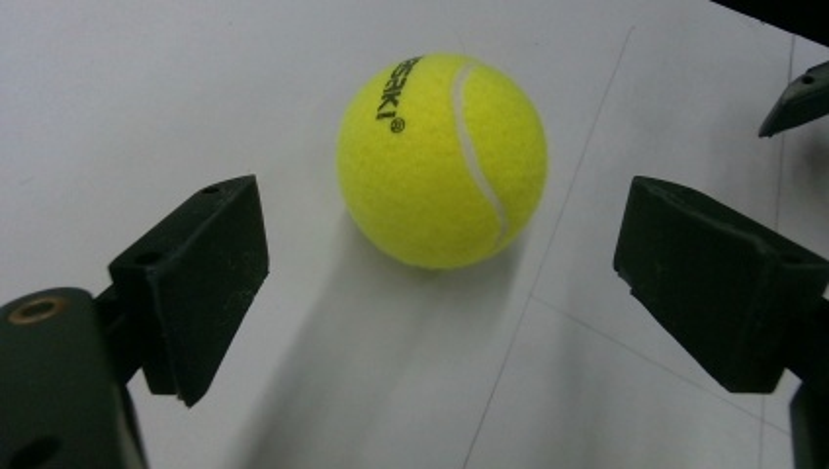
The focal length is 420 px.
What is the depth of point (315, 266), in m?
0.149
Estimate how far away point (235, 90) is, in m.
0.180
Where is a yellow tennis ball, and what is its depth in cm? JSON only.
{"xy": [442, 161], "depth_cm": 10.7}
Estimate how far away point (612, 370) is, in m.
0.149
